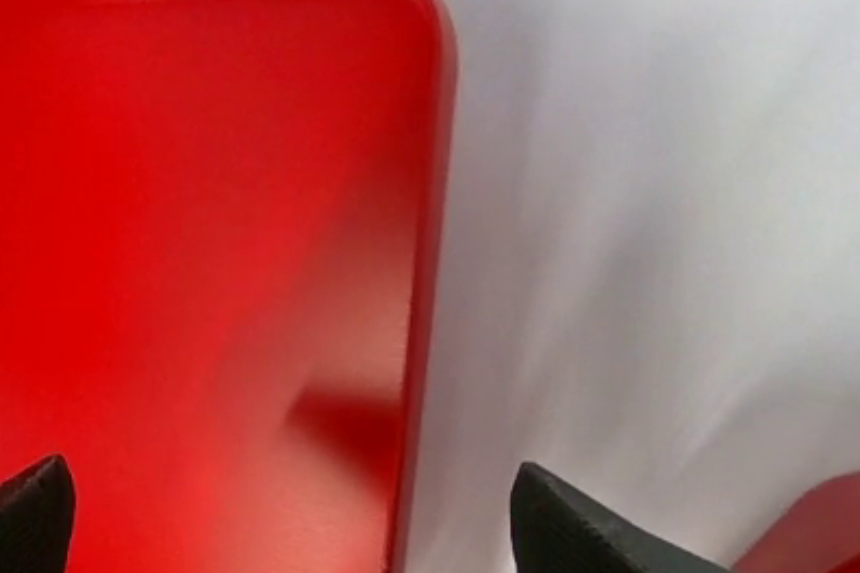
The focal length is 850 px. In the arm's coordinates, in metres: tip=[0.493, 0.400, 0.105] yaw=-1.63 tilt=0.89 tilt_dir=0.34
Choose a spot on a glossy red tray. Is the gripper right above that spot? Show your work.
Glossy red tray: at (116, 205)
Spot straight below the gripper: (366, 449)
Error right in the image ≈ -0.061 m
Error up in the image ≈ 0.054 m
Image right, in the arm's axes = (cos(yaw), sin(yaw)) = (cos(-1.63), sin(-1.63)) = (-0.059, -0.998)
Image up, in the arm's axes = (-sin(yaw), cos(yaw)) = (0.998, -0.059)
Move = error right × image right + error up × image up = -0.061 × (-0.059, -0.998) + 0.054 × (0.998, -0.059) = (0.057, 0.058) m
Target = tip + move = (0.493, 0.400) + (0.057, 0.058) = (0.550, 0.458) m
Distance to move = √(0.057² + 0.058²) = 0.081 m
Lined up (within 0.02 m)? 0.081 ≥ 0.02, so no
